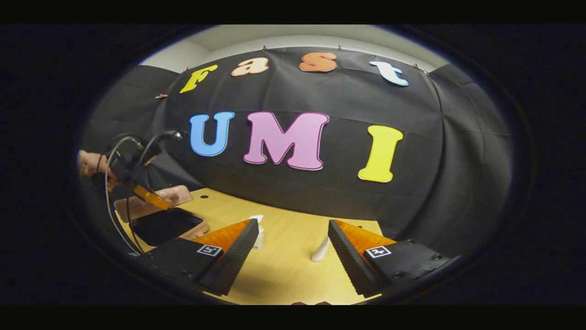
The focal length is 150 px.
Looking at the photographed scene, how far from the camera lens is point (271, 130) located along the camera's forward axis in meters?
0.608

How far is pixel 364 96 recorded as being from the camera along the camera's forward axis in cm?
50.1

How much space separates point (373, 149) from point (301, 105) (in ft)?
1.219

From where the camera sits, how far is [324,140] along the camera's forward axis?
1.870ft

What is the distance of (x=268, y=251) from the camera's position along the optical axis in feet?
1.326

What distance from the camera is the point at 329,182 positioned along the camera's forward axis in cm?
60.2

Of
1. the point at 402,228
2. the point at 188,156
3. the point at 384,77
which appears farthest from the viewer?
the point at 188,156

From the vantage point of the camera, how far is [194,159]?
29.08 inches

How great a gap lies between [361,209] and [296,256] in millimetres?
384

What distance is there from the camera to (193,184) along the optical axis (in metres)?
0.813

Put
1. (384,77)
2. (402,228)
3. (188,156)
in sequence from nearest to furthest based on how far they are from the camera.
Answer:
(384,77), (402,228), (188,156)

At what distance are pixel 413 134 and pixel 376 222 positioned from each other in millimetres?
509

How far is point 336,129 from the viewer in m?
0.553

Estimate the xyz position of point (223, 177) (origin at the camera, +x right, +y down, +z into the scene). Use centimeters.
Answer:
(-38.4, 5.2, 72.9)

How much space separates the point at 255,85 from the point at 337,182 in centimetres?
65.7

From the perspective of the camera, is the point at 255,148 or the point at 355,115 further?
the point at 255,148

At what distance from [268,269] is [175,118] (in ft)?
3.641

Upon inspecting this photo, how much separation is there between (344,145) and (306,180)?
23.1cm

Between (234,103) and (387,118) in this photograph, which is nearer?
(387,118)

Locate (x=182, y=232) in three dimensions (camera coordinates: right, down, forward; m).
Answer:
(-0.398, 0.260, 0.360)

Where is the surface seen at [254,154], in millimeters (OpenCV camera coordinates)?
(-177, -72, 644)

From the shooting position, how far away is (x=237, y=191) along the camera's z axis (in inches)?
29.67
